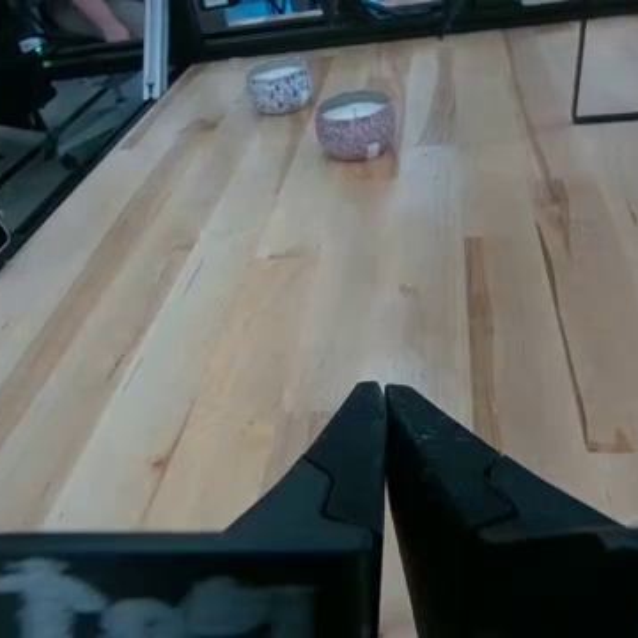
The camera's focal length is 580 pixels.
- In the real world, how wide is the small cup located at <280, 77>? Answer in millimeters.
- Around 58 millimeters across.
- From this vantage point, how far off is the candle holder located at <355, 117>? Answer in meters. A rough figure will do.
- Maybe 0.43 meters.
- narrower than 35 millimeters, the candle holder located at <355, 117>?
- no
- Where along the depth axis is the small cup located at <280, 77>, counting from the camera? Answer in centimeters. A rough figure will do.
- Depth: 53 centimeters.
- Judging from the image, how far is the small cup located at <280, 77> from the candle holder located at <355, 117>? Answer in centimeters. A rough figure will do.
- ~14 centimeters
